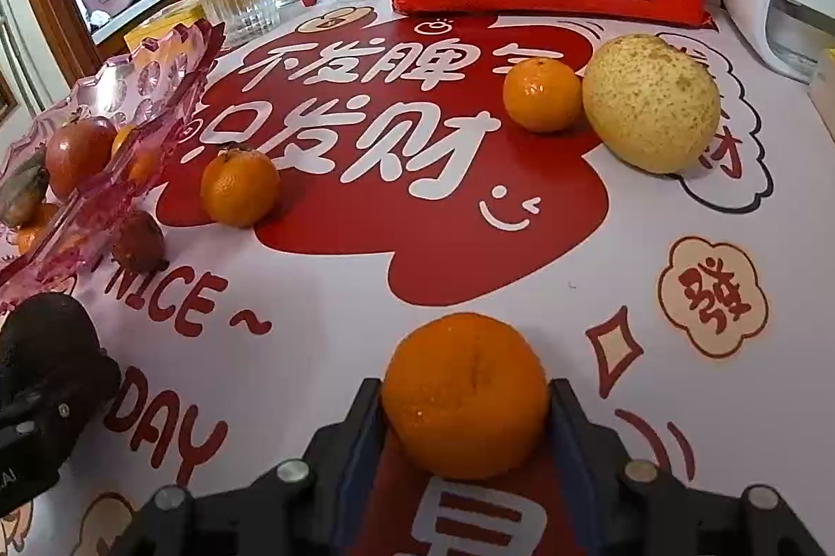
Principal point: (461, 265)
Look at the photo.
Report the vector from the camera to the yellow melon as three numbers in mm, with axes x right, y down, z forward.
(77, -68, 155)
